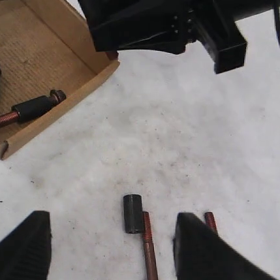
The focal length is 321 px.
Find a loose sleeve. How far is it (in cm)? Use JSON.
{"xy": [132, 213], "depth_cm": 29.5}
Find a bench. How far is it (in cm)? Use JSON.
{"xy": [239, 143], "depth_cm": 40.3}
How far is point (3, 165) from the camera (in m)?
0.285
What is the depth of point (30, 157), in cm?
29.7
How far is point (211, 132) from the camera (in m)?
0.394
